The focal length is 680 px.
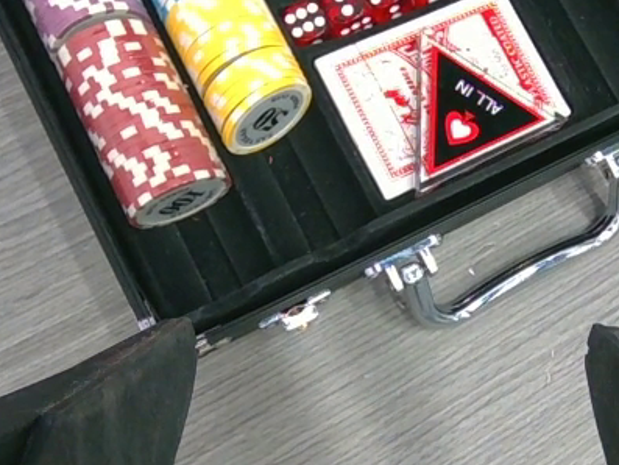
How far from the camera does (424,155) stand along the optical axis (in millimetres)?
263

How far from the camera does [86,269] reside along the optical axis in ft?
0.931

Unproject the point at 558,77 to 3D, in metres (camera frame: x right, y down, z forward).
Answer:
(0.108, -0.067, 0.281)

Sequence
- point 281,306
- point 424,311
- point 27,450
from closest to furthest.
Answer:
point 27,450, point 281,306, point 424,311

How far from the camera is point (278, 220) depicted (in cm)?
27.8

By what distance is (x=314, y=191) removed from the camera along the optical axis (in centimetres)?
28.2

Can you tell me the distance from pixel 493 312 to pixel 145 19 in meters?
0.183

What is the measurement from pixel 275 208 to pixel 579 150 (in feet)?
0.414

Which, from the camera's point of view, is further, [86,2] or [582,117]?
[582,117]

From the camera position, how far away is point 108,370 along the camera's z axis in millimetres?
115

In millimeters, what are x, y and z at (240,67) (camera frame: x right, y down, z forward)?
(-24, -60, 254)

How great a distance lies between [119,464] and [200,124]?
0.165m

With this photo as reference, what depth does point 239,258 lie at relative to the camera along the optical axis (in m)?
0.274

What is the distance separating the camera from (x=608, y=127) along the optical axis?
10.45 inches

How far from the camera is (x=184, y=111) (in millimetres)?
256

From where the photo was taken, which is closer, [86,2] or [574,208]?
[86,2]

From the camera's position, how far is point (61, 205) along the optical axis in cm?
28.9

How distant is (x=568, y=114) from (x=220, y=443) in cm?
19.7

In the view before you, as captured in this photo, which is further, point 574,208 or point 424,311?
point 574,208

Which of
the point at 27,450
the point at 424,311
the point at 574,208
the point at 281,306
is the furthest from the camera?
the point at 574,208

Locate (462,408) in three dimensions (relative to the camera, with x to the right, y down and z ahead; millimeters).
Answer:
(64, 73, 274)

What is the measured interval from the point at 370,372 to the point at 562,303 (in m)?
0.090

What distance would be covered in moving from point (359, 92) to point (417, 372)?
0.117m
